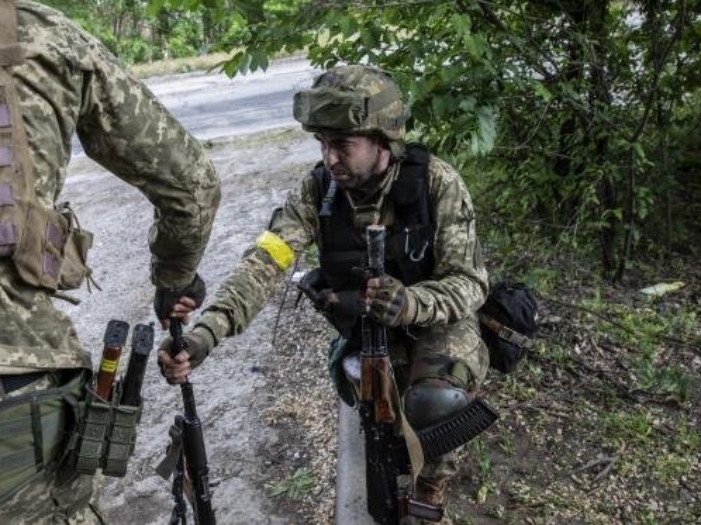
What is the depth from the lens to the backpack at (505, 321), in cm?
331.2
